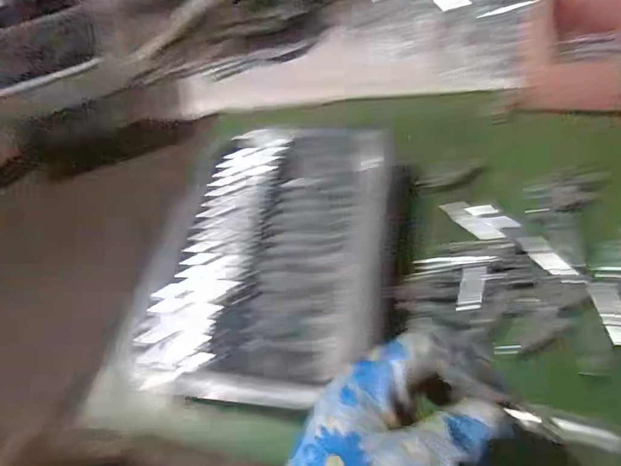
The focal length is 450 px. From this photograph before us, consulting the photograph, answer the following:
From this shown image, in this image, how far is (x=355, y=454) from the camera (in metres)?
0.19

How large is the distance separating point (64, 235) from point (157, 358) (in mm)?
312

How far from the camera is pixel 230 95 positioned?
578mm

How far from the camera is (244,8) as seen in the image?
590 millimetres

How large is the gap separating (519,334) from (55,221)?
1.729 ft

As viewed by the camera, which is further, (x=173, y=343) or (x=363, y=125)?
(x=363, y=125)

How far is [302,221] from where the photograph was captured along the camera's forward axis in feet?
1.32

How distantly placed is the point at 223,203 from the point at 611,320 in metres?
0.33

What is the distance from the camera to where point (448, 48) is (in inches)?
20.55

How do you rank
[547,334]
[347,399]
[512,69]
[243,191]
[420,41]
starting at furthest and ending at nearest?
[420,41] → [512,69] → [243,191] → [547,334] → [347,399]

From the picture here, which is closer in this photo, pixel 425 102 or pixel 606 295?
pixel 606 295

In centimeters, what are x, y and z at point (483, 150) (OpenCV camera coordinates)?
(16.7, -8.0, 42.7)

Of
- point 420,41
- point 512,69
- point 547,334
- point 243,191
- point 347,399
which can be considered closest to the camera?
point 347,399

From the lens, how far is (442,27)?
537mm

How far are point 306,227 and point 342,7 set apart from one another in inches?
13.73

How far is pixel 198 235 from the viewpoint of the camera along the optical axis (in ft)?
1.33

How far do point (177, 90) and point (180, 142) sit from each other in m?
0.07

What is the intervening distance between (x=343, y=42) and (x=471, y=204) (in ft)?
0.99

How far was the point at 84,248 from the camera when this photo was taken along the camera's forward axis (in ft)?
1.89

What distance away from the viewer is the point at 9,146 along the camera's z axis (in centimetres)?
52.3

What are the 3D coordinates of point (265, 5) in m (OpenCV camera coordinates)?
(-0.059, -0.297, 0.592)

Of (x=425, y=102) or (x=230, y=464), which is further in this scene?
(x=425, y=102)

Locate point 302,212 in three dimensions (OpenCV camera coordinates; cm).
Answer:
(-0.7, -1.9, 40.8)
